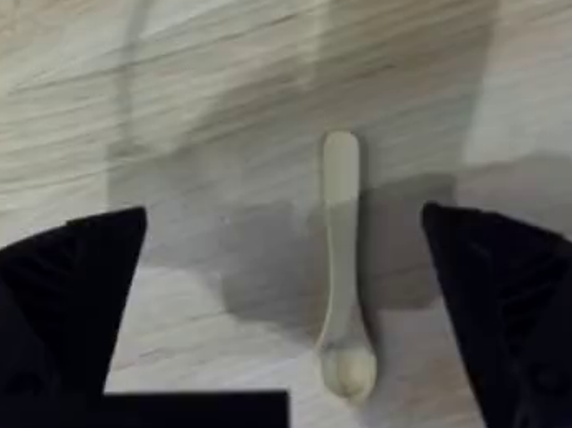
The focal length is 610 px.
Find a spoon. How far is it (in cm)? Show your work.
Location: (341, 263)
Endpoints: (330, 133), (351, 401)
Span in pixels = sqrt((351 - 330)^2 + (401 - 133)^2) = 269 px
Actual span ≈ 10.9 cm
Distance = focal length * actual span / span in pixels = 610 * 10.9 / 269 = 24.7 cm
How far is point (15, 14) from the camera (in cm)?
23.9
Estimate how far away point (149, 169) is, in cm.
24.2
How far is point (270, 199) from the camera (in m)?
0.24
